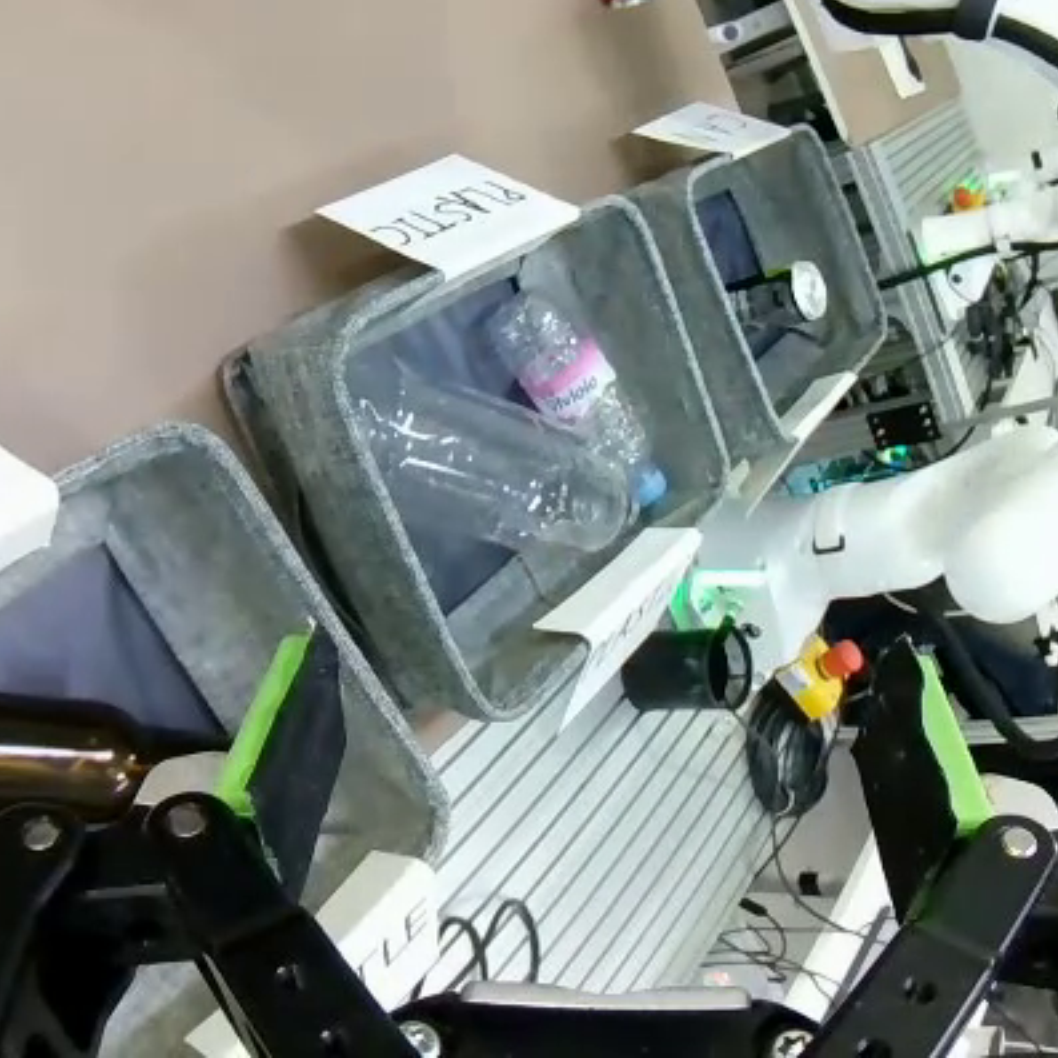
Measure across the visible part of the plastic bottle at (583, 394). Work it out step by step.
Real span ≈ 16.9 cm
Edge pixels: (511, 305), (663, 494)
Span in the image = sqrt((663 - 511)^2 + (494 - 305)^2) = 243 px
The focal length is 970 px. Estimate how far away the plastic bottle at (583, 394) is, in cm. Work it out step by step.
Depth = focal length * real span / span in the image = 970 * 16.9 / 243 = 67.5 cm
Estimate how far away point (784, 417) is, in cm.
77.2
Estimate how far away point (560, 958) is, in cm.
77.8
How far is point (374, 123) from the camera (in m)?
0.60
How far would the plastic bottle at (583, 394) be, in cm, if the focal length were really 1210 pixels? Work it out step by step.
Depth = focal length * real span / span in the image = 1210 * 16.9 / 243 = 84.2 cm
